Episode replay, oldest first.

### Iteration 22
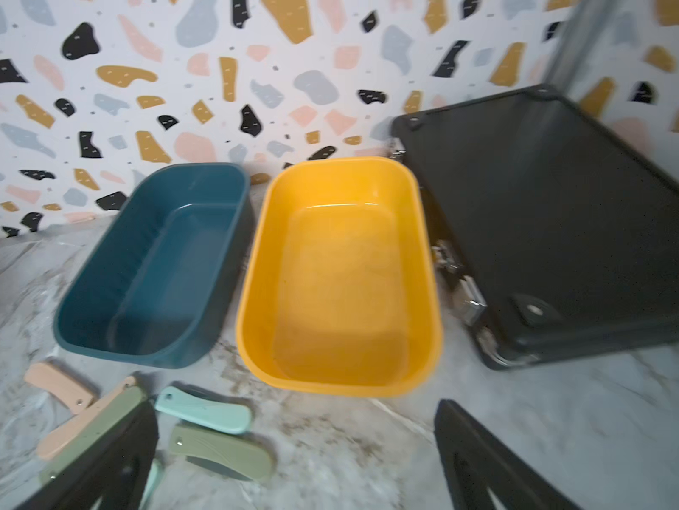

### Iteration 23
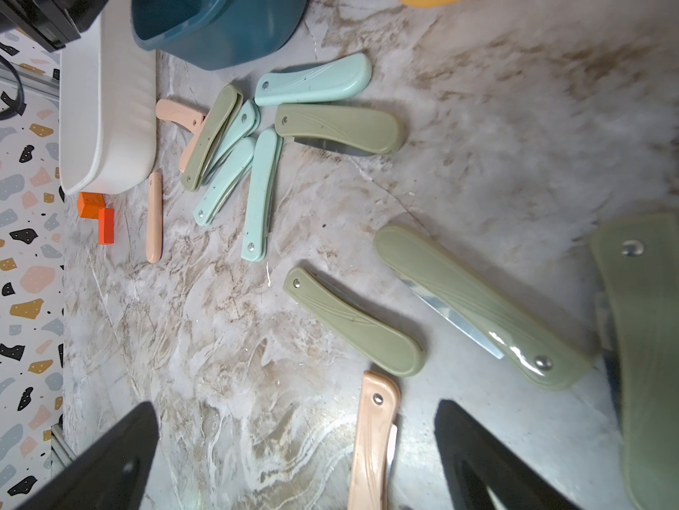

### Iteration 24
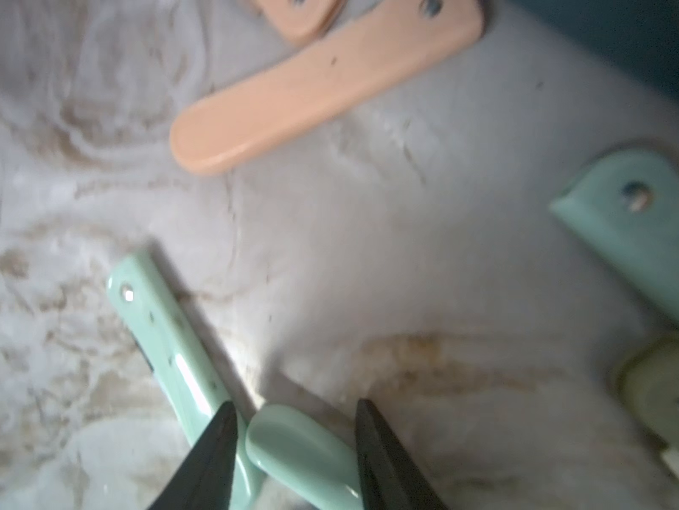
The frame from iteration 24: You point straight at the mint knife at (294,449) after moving 0.002 m to the left and 0.010 m down.
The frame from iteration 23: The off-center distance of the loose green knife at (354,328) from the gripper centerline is 0.032 m to the right.
